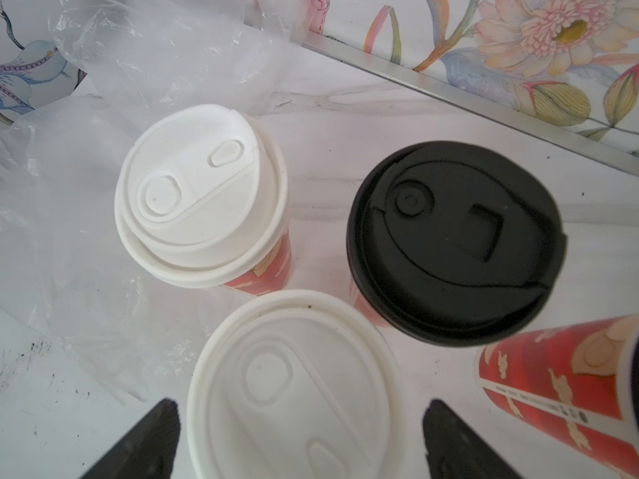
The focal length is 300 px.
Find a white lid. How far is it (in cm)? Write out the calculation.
Position in the image: (295, 408)
Endpoints: (188, 410), (403, 407)
Apparent size = √((403 − 188)² + (410 − 407)²) = 215 px
Actual size ≈ 8.0 cm
Distance from the camera = focal length × actual size / apparent size = 300 × 8.0 / 215 = 11.2 cm
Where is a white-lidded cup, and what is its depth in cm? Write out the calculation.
Position in the image: (203, 181)
Endpoints: (198, 105), (204, 287)
Apparent size = √((204 − 198)² + (287 − 105)²) = 182 px
Actual size ≈ 8.2 cm
Distance from the camera = focal length × actual size / apparent size = 300 × 8.2 / 182 = 13.5 cm
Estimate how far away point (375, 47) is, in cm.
38.7
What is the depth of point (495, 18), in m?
0.30
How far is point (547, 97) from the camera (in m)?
0.33
